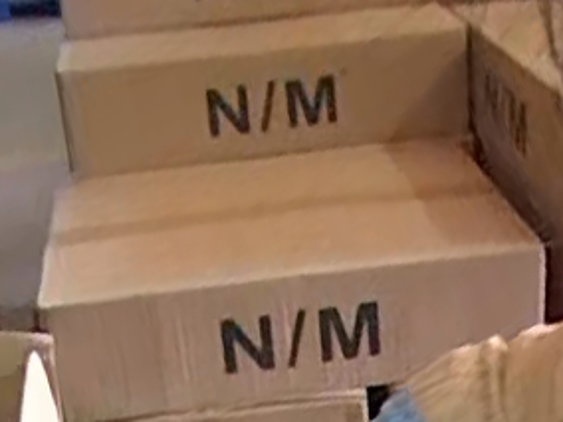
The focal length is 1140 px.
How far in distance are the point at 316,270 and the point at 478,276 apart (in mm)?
232

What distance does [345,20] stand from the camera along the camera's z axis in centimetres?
219.6

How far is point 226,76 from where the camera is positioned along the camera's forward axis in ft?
7.039

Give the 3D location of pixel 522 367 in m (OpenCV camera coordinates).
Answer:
(0.081, 0.053, 0.382)

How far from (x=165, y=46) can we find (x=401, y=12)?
0.457 metres

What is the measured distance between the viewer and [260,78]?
2.154m

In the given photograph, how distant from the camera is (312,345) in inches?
60.74

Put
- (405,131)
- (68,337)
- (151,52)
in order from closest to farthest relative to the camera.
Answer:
1. (68,337)
2. (405,131)
3. (151,52)

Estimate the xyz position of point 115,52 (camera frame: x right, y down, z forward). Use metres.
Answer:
(-0.303, -0.290, 2.113)

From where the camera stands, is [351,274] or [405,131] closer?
[351,274]

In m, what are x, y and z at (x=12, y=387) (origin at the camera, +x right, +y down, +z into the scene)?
(-0.287, 0.189, 1.213)

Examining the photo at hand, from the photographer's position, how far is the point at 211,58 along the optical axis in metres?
2.177

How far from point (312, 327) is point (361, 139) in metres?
0.500

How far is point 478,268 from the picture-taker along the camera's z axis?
1.616m

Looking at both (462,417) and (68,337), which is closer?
(462,417)

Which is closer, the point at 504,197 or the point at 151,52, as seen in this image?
the point at 504,197

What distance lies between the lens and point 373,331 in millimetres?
1559

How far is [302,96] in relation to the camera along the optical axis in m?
2.102

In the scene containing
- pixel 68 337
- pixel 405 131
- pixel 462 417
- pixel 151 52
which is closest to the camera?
pixel 462 417

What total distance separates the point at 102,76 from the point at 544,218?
878 mm

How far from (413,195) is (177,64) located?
1.958 ft

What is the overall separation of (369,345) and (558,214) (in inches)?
12.54

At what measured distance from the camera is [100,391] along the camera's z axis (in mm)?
1490
